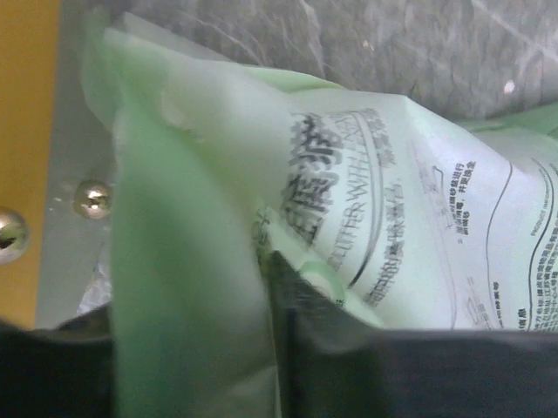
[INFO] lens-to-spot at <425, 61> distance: 0.246 m
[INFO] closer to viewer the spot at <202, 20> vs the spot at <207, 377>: the spot at <207, 377>
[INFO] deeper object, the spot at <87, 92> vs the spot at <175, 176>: the spot at <87, 92>
